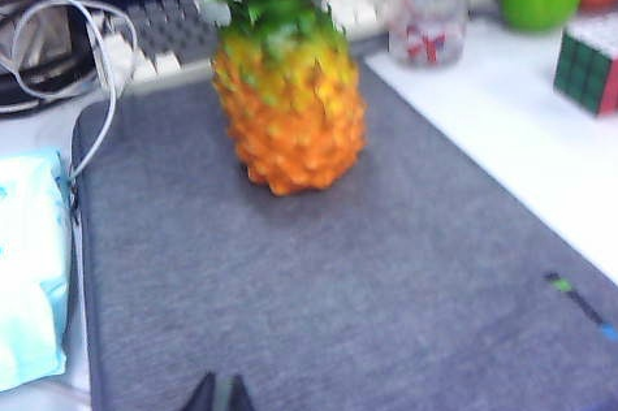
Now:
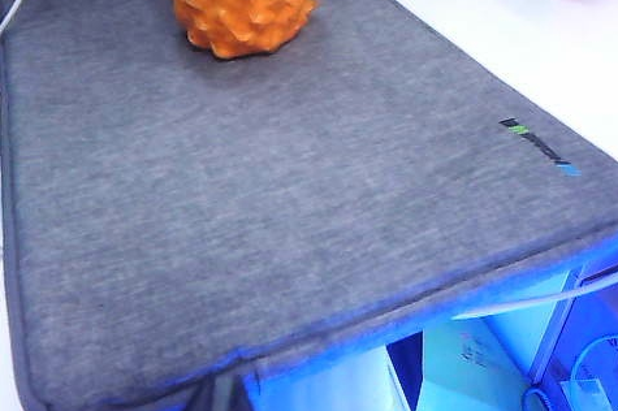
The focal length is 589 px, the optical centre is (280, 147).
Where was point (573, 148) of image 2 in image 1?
[614, 307]
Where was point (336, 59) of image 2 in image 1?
[385, 197]
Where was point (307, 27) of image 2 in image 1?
[357, 161]
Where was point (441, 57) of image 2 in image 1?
[485, 197]
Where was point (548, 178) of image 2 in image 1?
[590, 344]
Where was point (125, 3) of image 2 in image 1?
[189, 133]
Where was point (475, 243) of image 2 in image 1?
out of view
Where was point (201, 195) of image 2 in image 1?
[264, 351]
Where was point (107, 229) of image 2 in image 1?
[182, 386]
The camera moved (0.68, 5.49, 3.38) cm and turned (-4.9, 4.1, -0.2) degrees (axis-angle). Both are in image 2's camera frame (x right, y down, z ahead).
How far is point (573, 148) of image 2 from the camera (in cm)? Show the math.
Match in image 1: (614, 307)
Lens distortion: small
With the camera's turn undone = (614, 307) rotated by (4.9, -4.1, 0.2) degrees = (554, 250)
Disparity in y = 250 - 148 = 102 px
Pixels from centre = 250 - 147 = 103 px
Depth = (focal length * move down - pixels from centre * move ahead) / disparity = (589 * 5.49 - 103 * 3.38) / 102 = (3233.61 - 348.14) / 102 = 2885.47 / 102 = 28.3 cm
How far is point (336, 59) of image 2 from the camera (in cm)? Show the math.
Match in image 1: (385, 197)
Lens distortion: small
With the camera's turn undone = (385, 197) rotated by (4.9, -4.1, 0.2) degrees = (342, 147)
Disparity in y = 147 - 59 = 88 px
Pixels from centre = 147 - 147 = 0 px
Depth = (focal length * move down - pixels from centre * move ahead) / disparity = (589 * 5.49 - 0 * 3.38) / 88 = (3233.61 - 0) / 88 = 3233.61 / 88 = 36.7 cm
